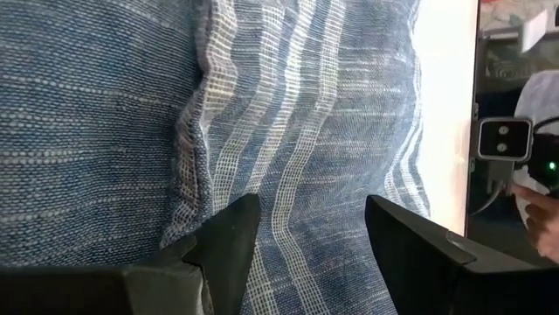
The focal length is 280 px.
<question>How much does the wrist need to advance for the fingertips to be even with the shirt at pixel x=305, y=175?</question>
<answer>About 2.1 cm along the axis.</answer>
